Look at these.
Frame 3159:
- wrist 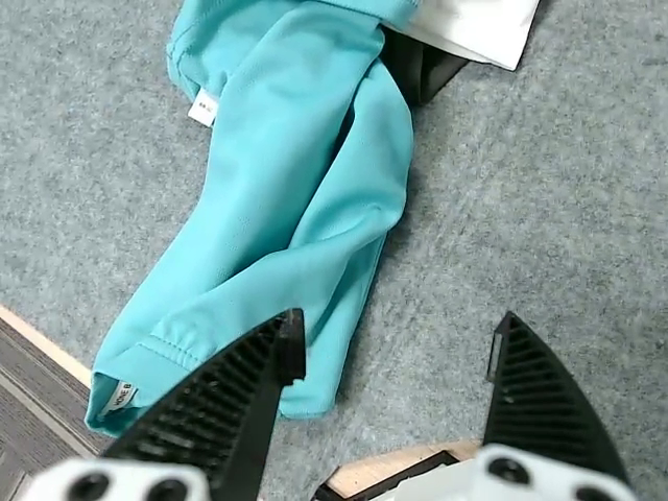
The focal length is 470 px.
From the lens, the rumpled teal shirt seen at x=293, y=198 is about 9 in away.
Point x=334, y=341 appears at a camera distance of 10 in.
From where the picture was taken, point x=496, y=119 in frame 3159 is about 10 in away.
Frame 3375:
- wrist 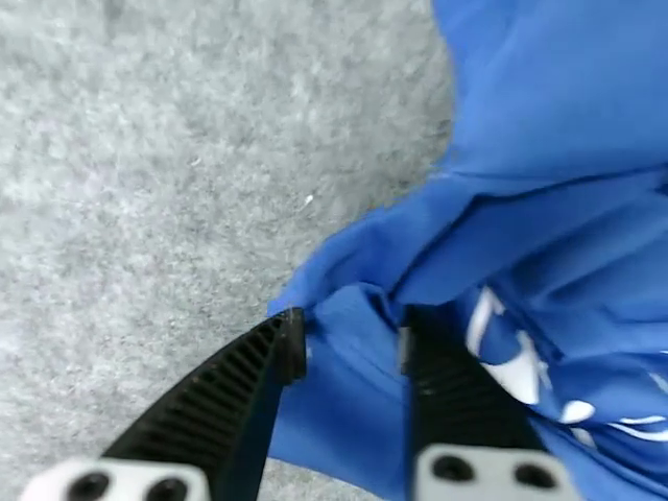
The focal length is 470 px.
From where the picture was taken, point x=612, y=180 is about 5 in away.
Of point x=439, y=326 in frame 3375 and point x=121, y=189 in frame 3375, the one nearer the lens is point x=439, y=326 in frame 3375.
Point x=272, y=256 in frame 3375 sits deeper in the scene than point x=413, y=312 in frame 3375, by 1 in.
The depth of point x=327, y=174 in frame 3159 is 9 in.
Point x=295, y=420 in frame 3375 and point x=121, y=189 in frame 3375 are 3 in apart.
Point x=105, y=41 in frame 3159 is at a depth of 13 in.
